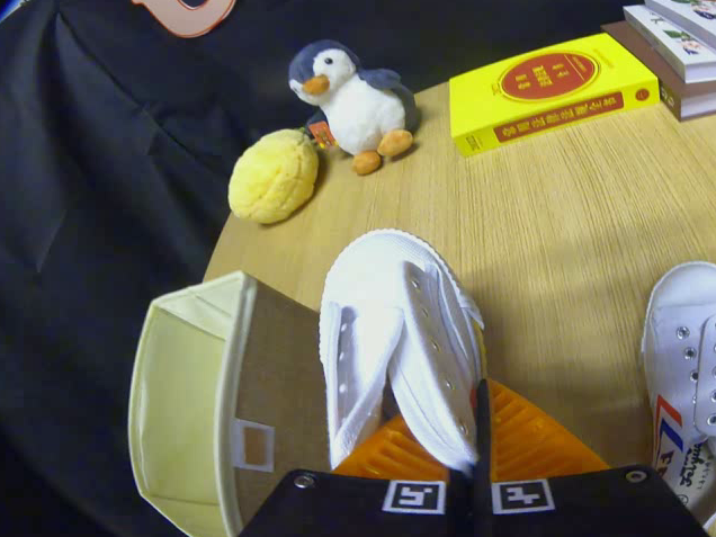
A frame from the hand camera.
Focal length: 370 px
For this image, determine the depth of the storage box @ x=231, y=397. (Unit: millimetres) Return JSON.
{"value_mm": 200}
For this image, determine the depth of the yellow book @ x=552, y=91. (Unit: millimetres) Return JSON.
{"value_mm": 339}
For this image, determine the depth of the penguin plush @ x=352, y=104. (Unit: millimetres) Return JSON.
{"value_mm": 459}
